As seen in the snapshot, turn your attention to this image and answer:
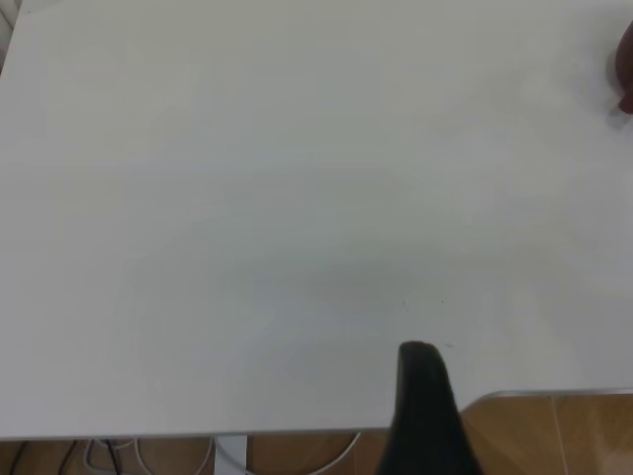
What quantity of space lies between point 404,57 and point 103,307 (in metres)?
0.370

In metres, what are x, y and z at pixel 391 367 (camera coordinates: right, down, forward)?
(0.013, 0.023, 0.113)

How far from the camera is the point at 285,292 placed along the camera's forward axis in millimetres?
506

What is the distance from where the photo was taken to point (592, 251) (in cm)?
51.1

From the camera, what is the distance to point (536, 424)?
1.332 metres

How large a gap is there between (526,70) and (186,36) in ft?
1.129

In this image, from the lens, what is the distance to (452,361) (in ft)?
1.561

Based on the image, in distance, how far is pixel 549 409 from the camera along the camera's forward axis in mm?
1344

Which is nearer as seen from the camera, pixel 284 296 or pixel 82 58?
pixel 284 296

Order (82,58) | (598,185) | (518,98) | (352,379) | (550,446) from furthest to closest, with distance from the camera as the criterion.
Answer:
1. (550,446)
2. (82,58)
3. (518,98)
4. (598,185)
5. (352,379)

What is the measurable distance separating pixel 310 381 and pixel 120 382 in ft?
0.488

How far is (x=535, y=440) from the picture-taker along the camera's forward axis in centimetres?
131.5

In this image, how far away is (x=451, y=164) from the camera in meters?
0.553

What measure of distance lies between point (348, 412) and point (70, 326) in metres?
0.237

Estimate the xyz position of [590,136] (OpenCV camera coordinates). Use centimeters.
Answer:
(24.5, -10.0, 56.0)

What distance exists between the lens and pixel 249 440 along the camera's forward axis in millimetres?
1387

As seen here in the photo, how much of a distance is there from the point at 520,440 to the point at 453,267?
95.6 centimetres

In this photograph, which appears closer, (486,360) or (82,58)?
(486,360)

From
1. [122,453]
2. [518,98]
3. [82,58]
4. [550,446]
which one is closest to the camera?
[518,98]

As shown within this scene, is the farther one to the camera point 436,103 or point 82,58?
point 82,58

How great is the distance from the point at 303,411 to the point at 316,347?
0.164 ft

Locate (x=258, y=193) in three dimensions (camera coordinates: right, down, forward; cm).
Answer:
(-5.8, -4.7, 54.7)

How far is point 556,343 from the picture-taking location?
0.479 m
